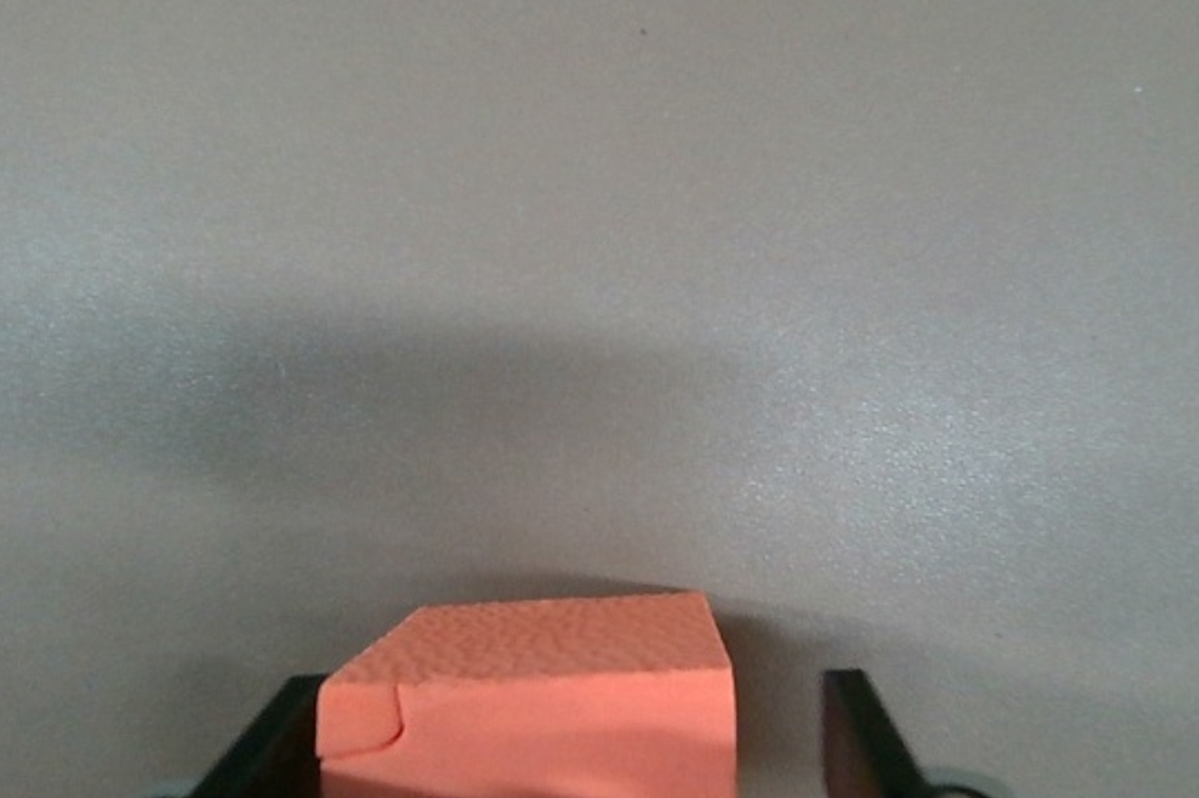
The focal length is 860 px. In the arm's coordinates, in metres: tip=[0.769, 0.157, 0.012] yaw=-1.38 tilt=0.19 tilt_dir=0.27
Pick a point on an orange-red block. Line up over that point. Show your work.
Orange-red block: at (526, 752)
Going straight down, the gripper lands at: (580, 685)
Error right in the image ≈ -0.004 m
Error up in the image ≈ 0.004 m
Image right, in the arm's axes = (cos(yaw), sin(yaw)) = (cos(-1.38), sin(-1.38)) = (0.190, -0.982)
Image up, in the arm's axes = (-sin(yaw), cos(yaw)) = (0.982, 0.190)
Move = error right · image right + error up · image up = -0.004 · (0.190, -0.982) + 0.004 · (0.982, 0.190) = (0.003, 0.005) m
Target = tip + move = (0.769, 0.157) + (0.003, 0.005) = (0.772, 0.162) m
Distance to move = √(0.003² + 0.005²) = 0.006 m
Lined up already (within 0.02 m)? 0.006 < 0.02, so yes
